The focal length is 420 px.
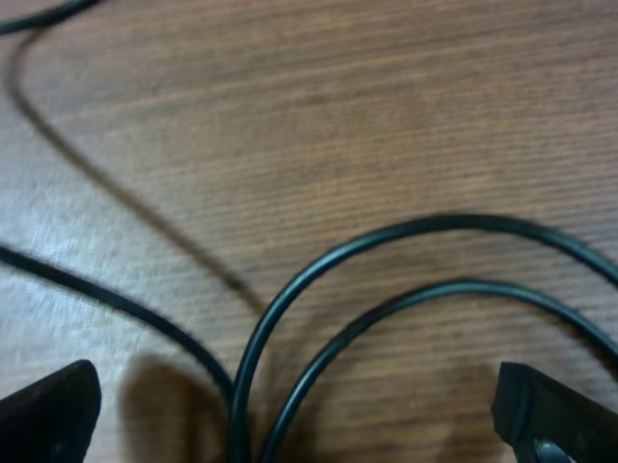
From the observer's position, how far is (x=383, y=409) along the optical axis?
10.0 cm

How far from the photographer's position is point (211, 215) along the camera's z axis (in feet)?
0.366

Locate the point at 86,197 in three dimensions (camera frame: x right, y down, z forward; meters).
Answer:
(-0.062, -0.009, 0.114)

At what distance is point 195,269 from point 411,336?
5.7cm

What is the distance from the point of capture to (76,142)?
0.118 metres

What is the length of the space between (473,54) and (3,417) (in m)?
0.134

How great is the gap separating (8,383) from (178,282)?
5.1 centimetres

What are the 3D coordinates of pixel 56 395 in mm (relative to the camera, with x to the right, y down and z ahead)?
(-48, 31, 77)

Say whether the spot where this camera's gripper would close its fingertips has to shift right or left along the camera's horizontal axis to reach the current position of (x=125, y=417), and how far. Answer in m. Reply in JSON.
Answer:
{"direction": "left", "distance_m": 0.044}

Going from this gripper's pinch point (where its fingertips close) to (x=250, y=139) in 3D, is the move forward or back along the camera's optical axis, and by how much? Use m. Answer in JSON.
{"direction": "forward", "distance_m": 0.020}

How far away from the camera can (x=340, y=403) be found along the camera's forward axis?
0.330 ft

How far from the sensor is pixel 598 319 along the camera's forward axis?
0.101 meters

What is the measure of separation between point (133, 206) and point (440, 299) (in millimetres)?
85

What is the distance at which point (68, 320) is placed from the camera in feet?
0.354

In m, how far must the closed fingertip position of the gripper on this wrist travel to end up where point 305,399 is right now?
0.009

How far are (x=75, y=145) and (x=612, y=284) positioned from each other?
0.147 m

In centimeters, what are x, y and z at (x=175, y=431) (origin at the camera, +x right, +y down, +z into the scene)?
(-3.3, 4.9, 10.1)

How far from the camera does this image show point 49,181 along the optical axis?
0.380 feet

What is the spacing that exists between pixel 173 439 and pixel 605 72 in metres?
0.149

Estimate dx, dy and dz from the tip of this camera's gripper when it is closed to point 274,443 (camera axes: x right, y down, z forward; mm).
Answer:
(-7, 16, 4)

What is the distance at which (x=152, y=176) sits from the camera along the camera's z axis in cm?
11.4

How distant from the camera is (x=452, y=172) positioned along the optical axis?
0.362 feet
